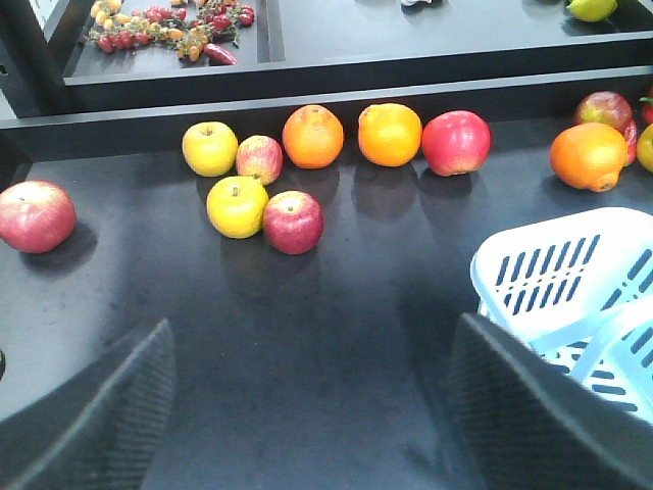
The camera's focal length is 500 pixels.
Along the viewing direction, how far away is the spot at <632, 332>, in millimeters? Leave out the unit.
517

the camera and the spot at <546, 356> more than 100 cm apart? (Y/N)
N

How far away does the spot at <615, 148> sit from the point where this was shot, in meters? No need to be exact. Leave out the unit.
0.65

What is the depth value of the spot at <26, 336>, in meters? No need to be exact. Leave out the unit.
0.58

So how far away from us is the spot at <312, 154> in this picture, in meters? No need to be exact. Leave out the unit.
0.72

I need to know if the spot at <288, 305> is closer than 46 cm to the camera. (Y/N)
N

